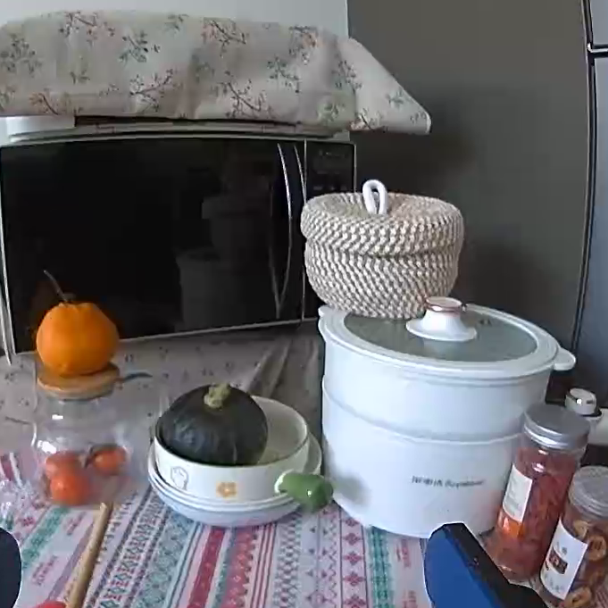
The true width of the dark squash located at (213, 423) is 10.3 cm.
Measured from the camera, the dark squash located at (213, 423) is 49.9 cm away.
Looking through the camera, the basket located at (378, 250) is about 46.7 cm away.
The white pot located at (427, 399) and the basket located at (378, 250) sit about 14.3 cm from each other.
